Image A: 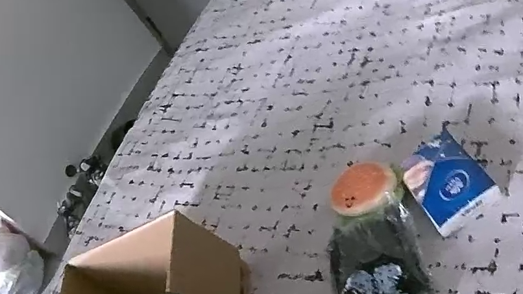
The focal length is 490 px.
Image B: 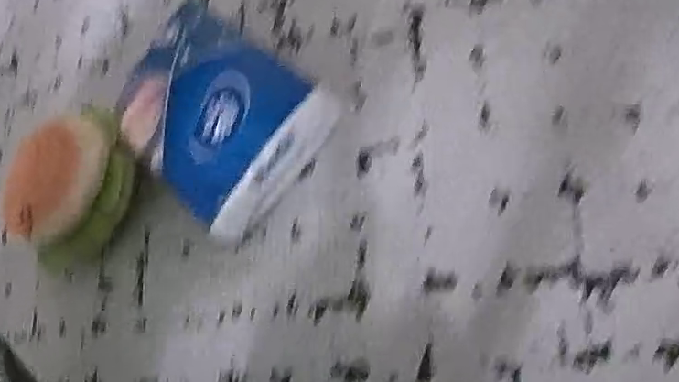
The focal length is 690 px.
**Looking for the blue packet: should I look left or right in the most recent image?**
Left.

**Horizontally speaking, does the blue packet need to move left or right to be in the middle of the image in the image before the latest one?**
Left.

